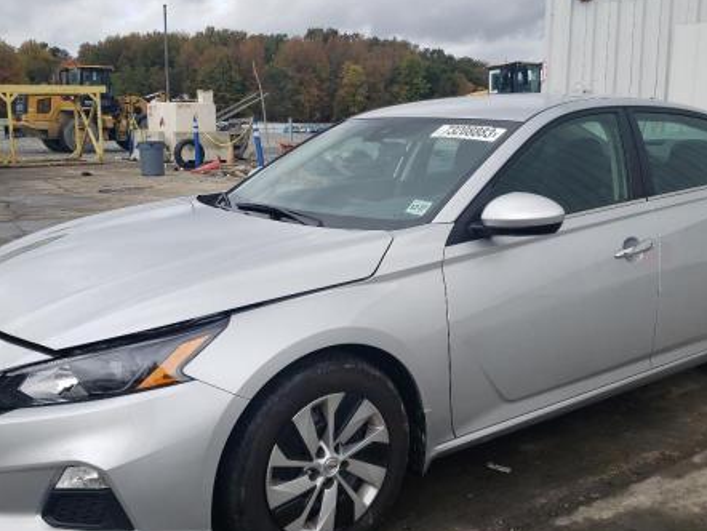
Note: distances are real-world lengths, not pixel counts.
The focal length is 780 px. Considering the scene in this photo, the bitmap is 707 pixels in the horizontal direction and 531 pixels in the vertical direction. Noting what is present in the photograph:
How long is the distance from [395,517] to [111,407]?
1.18 m

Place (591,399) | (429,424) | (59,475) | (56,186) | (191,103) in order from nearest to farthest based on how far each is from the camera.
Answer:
(59,475) < (429,424) < (591,399) < (56,186) < (191,103)

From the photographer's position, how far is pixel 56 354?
215cm

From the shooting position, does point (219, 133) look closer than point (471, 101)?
No

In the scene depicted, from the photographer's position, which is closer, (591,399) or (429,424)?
(429,424)

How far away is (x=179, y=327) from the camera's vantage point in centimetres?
222

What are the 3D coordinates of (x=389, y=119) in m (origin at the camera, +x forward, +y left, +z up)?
(3.61, -0.17, 0.68)

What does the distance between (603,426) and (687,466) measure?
1.50ft

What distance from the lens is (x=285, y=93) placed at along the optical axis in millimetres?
54447

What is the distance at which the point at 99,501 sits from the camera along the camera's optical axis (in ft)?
6.91

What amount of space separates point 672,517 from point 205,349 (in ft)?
5.82

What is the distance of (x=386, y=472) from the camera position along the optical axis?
2.57m

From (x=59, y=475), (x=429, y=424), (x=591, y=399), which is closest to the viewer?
(x=59, y=475)

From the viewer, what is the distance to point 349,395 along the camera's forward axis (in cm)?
243

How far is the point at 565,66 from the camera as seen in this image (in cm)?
1118

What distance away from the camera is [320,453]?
7.91ft

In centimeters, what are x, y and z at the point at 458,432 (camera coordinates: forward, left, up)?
(275, -37, -58)

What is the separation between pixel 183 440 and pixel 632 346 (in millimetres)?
1951

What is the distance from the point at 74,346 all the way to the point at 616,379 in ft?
7.08

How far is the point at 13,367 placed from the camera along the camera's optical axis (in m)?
2.14

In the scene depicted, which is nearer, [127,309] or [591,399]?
[127,309]

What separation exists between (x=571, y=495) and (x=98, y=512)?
1.73m

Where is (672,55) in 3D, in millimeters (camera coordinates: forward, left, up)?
(9734, -4002, 2640)
